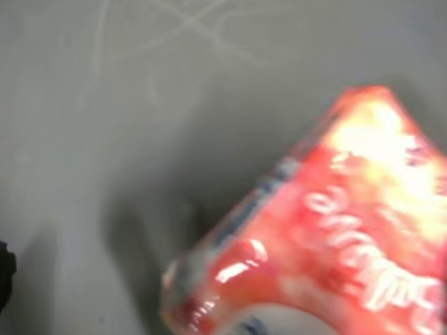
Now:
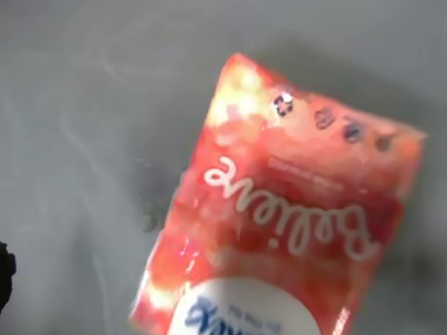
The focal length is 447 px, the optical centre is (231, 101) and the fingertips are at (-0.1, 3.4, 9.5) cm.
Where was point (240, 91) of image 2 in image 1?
[372, 125]
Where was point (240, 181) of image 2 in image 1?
[343, 217]
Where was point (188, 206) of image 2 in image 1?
[278, 221]
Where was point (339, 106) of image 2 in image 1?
out of view
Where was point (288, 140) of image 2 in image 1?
[404, 194]
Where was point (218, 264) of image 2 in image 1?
[290, 291]
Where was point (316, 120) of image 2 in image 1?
[435, 184]
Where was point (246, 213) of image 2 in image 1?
[335, 250]
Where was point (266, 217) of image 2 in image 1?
[353, 261]
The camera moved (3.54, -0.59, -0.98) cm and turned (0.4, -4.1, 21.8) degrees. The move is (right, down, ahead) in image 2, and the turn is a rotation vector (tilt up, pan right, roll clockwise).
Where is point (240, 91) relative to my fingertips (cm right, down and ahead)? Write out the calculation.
In image 1: (372, 125)
Lens distortion: small
With the camera's turn undone = (372, 125) rotated by (-0.4, 4.1, -21.8) degrees = (407, 67)
Shift in x = 407 − 240 = 167 px
Pixels from centre = 407 − 231 = 176 px
Depth = (focal length × move right − pixels from centre × move ahead) ÷ shift = (447 × 3.54 − 176 × (-0.98)) ÷ 167 = (1582.38 − (-172.48)) ÷ 167 = 1754.86 ÷ 167 = 10.5 cm
Right of the camera = (x − centre x) × depth ÷ focal length = (240 − 231) × 10.5 ÷ 447 = 0.2 cm
Down from the camera = (y − centre y) × depth ÷ focal length = (91 − 101) × 10.5 ÷ 447 = -0.2 cm
Offset = (right, down, depth) − fingertips = (0.2, -0.2, 10.5) − (-0.1, 3.4, 9.5) = (0.3, -3.6, 1.0) cm
Between the fingers? no
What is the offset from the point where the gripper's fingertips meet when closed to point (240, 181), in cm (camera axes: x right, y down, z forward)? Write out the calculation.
In image 1: (343, 217)
Lens distortion: small
With the camera's turn undone = (343, 217) rotated by (-0.4, 4.1, -21.8) degrees = (414, 166)
Shift in x = 414 − 240 = 174 px
Pixels from centre = 414 − 231 = 183 px
Depth = (focal length × move right − pixels from centre × move ahead) ÷ shift = (447 × 3.54 − 183 × (-0.98)) ÷ 174 = (1582.38 − (-179.34)) ÷ 174 = 1761.72 ÷ 174 = 10.1 cm
Right of the camera = (x − centre x) × depth ÷ focal length = (240 − 231) × 10.1 ÷ 447 = 0.2 cm
Down from the camera = (y − centre y) × depth ÷ focal length = (181 − 101) × 10.1 ÷ 447 = 1.8 cm
Offset = (right, down, depth) − fingertips = (0.2, 1.8, 10.1) − (-0.1, 3.4, 9.5) = (0.3, -1.6, 0.6) cm
Between the fingers? maybe
